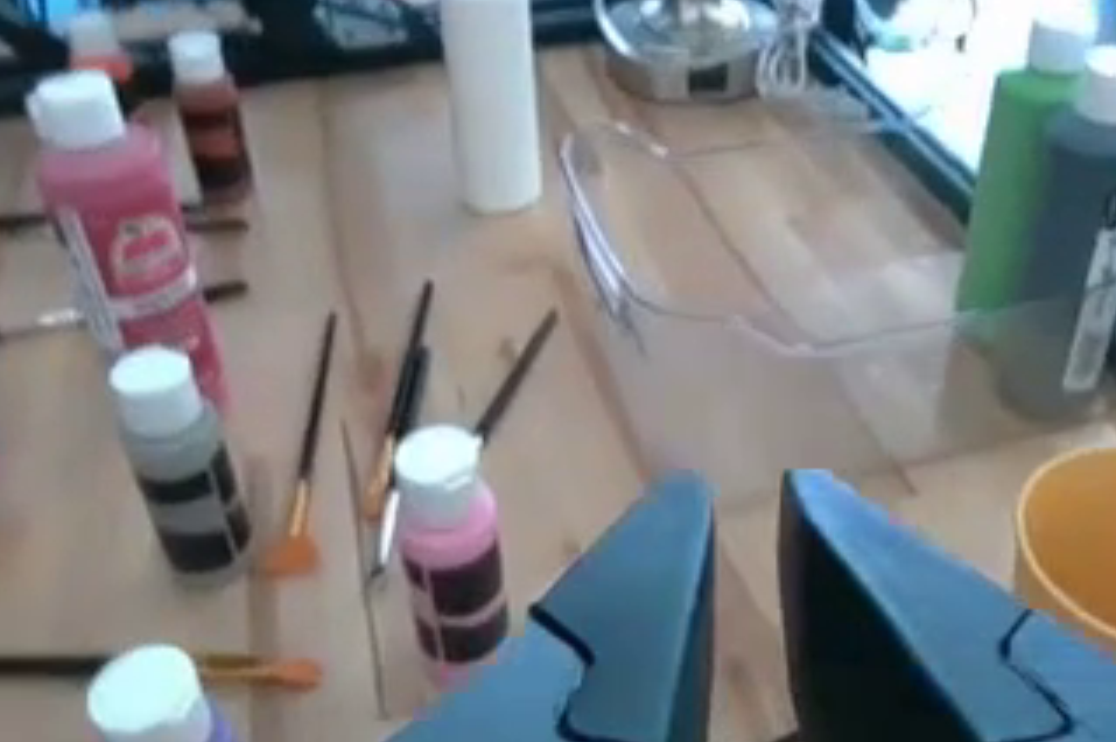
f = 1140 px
Q: If the green paint bottle @ [1033, 92] were pushed sideways until it fit snugly against the grey bottle @ [169, 425], which way would it travel in the photo, right or left?
A: left
Q: A speaker who always confuses left and right asks for 'the left one' of the grey bottle @ [169, 425] and the green paint bottle @ [1033, 92] in this picture. Which do they actually want, the green paint bottle @ [1033, 92] or the grey bottle @ [169, 425]?
A: the green paint bottle
